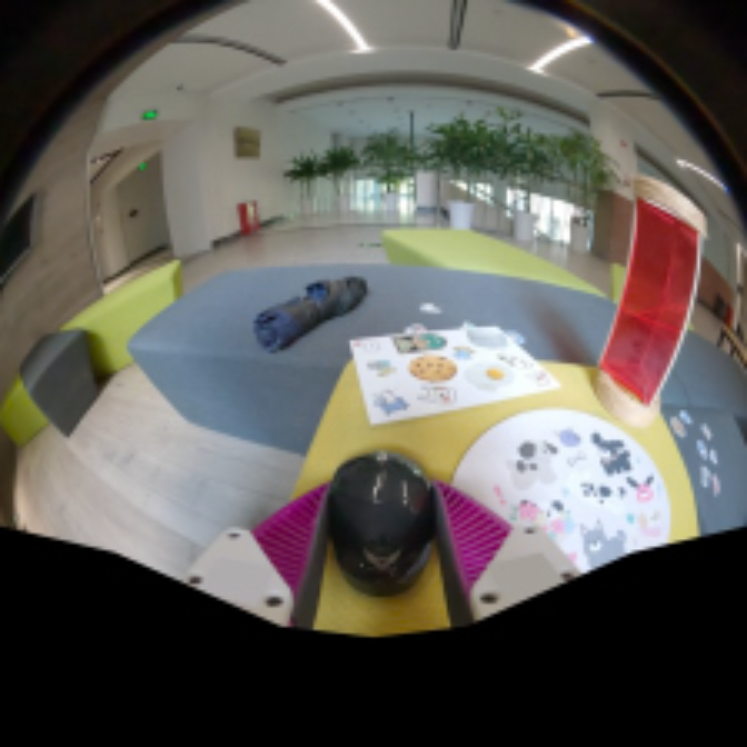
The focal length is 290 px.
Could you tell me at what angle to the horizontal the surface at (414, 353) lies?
Around 2°.
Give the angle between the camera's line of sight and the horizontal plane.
Around 36°.
